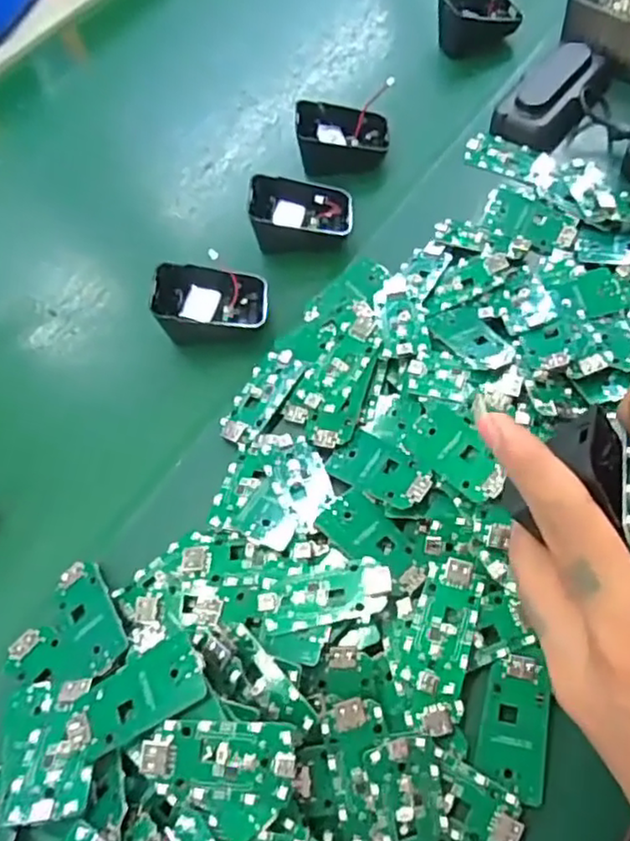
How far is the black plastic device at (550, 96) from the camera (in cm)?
49.8
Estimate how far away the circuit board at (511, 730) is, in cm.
31.2
